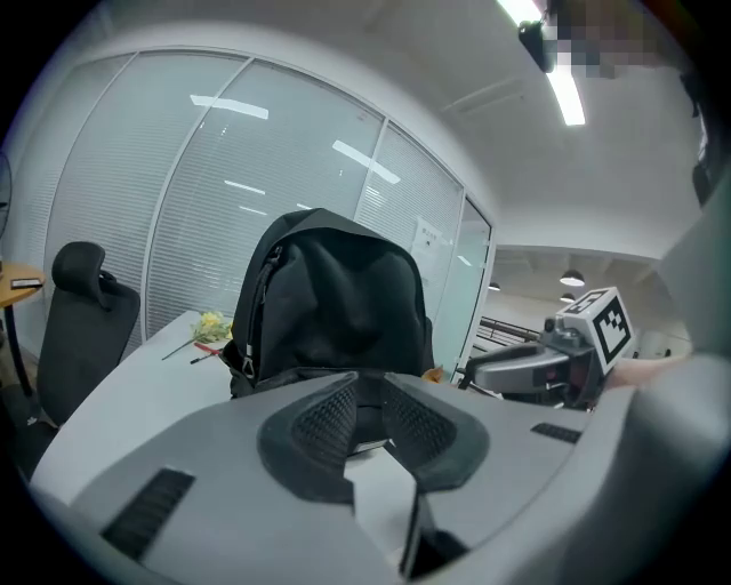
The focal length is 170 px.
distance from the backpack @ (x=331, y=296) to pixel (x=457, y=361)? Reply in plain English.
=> Best guess: 248 cm.
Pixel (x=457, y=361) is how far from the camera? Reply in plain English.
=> Looks like 212 cm.
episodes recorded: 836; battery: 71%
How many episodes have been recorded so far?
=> 836 episodes
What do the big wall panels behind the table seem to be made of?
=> They seem to be made of glass, with blinds showing through them.
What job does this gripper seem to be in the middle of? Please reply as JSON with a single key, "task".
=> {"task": "handling or packing a black backpack on a table"}
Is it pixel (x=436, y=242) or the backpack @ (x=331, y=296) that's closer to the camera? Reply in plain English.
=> The backpack @ (x=331, y=296).
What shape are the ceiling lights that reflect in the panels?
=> Long, thin rectangles
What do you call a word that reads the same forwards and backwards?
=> A word that reads the same in both directions is called a palindrome.
